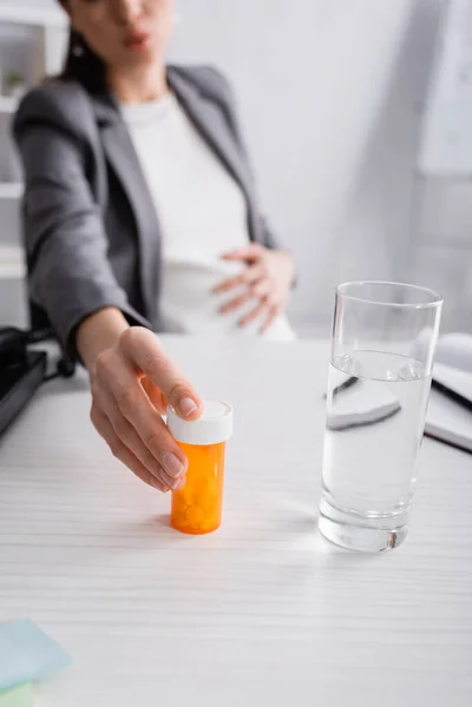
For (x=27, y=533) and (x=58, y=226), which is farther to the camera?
(x=58, y=226)

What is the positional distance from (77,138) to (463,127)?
2058 mm

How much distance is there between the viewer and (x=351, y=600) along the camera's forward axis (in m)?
0.44

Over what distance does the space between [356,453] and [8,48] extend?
8.32ft

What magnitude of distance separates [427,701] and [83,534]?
10.3 inches

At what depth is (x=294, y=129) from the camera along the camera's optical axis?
9.41 feet

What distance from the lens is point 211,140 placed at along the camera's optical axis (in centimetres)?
133

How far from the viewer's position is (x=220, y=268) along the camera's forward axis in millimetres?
1213

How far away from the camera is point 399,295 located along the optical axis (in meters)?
0.56

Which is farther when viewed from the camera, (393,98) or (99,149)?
(393,98)

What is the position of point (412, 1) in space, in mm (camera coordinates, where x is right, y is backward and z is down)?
(718, -2746, -1434)

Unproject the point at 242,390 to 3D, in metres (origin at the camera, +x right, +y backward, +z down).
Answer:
(0.01, -0.80, 0.04)

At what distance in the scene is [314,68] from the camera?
281 centimetres

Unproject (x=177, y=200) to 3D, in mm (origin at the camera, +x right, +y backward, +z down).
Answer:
(-111, -1281, -290)

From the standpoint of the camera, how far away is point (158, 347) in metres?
0.56

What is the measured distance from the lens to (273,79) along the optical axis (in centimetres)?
279

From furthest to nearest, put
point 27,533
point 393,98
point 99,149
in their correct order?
point 393,98
point 99,149
point 27,533

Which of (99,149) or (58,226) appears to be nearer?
(58,226)

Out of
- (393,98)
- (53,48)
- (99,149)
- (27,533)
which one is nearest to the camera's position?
(27,533)

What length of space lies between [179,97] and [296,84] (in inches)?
64.0

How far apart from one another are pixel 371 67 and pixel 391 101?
0.16 metres

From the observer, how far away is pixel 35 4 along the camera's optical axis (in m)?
2.50

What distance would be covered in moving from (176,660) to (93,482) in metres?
0.23
